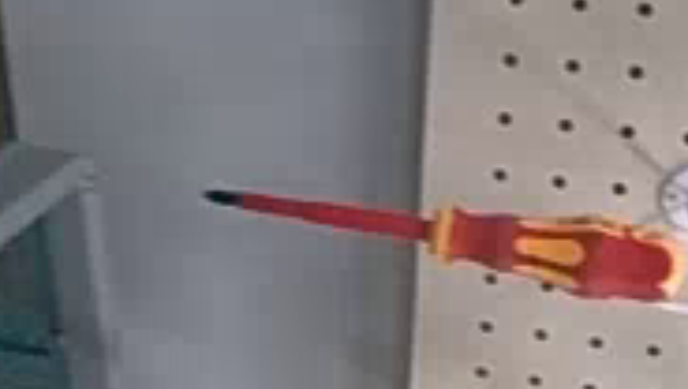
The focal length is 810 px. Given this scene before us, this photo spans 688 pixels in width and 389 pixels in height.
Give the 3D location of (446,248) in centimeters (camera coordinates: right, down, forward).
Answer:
(4.2, 2.2, 33.0)

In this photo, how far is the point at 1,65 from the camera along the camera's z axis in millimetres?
488

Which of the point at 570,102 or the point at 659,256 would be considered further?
the point at 570,102

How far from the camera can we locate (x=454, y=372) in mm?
448

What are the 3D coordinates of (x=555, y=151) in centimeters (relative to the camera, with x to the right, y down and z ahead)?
(10.2, -2.1, 38.5)

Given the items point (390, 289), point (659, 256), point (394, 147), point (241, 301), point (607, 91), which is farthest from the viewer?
point (241, 301)

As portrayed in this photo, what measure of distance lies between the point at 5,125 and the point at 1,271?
185 mm

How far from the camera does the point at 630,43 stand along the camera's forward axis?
35.5 cm

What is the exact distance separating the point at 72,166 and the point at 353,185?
0.190 meters

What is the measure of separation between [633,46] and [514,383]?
19.4 centimetres

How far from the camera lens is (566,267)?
12.41 inches

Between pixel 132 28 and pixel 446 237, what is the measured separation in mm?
234

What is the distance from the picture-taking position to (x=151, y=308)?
535mm

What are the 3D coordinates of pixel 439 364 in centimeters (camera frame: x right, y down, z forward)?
(5.3, 9.3, 44.9)

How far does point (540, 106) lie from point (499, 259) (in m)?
0.092

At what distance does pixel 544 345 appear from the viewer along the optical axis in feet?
1.401

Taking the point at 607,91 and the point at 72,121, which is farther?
the point at 72,121

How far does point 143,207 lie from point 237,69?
11.3 cm

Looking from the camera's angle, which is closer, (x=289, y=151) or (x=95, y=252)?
(x=95, y=252)

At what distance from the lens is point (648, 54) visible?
0.355 meters

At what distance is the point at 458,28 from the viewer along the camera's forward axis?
37.5 centimetres

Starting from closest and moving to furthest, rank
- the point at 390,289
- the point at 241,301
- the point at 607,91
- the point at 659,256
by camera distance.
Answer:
1. the point at 659,256
2. the point at 607,91
3. the point at 390,289
4. the point at 241,301

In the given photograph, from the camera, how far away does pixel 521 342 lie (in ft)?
1.410
